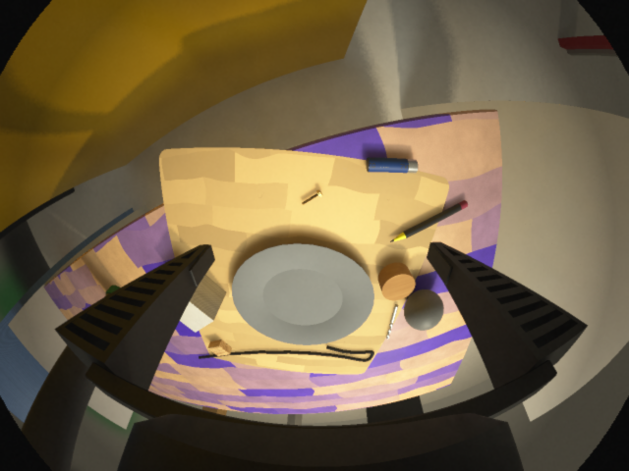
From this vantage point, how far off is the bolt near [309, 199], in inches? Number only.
8.5
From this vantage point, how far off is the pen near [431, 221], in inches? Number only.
8.7
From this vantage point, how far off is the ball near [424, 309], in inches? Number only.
9.3
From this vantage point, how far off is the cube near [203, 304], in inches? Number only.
9.5
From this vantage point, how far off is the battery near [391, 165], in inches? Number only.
7.4
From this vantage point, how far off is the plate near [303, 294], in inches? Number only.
11.0
